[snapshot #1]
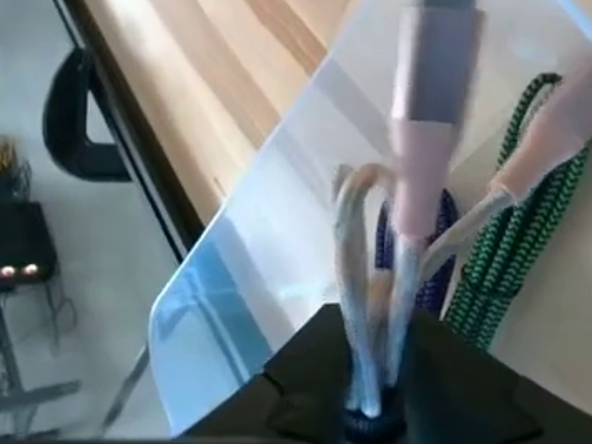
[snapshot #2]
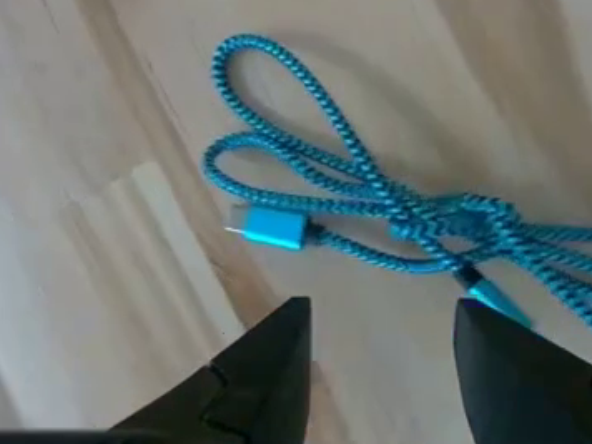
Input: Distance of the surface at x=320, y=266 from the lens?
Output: Its depth is about 6.3 in.
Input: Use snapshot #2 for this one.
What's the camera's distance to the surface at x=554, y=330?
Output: About 5.7 in from the camera.
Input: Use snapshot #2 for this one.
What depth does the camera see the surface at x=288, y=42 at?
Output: Maybe 6.3 in.
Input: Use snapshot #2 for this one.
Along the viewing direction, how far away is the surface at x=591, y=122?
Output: Somewhere near 5.5 in.
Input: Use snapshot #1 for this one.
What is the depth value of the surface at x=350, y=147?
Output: Roughly 9.4 in.
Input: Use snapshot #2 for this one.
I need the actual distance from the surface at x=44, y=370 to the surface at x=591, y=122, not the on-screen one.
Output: Around 7.3 in.
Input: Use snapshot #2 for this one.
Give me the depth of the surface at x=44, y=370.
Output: The depth is 7.2 in.
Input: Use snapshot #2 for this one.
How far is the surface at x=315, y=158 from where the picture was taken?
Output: 6.1 in or so.
